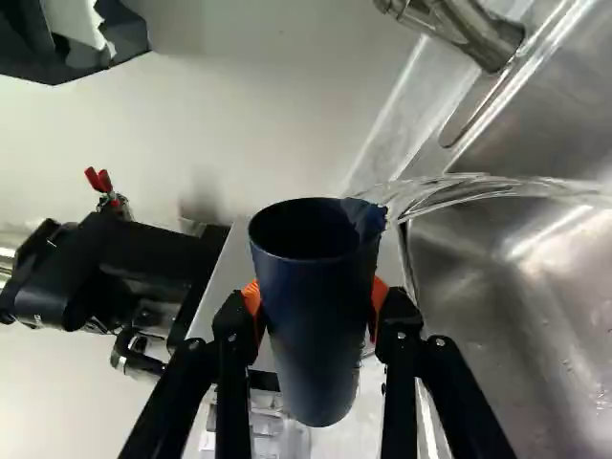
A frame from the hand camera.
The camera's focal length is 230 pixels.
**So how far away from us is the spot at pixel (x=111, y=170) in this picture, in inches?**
Around 24 inches.

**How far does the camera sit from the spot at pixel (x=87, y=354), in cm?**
The depth is 75 centimeters.

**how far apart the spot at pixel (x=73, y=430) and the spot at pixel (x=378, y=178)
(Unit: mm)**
My estimate is 1129 millimeters.

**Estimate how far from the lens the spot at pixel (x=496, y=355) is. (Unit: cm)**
31 centimeters or so.

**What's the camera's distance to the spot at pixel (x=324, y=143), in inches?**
20 inches, roughly.

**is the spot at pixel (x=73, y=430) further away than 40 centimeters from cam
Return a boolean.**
True

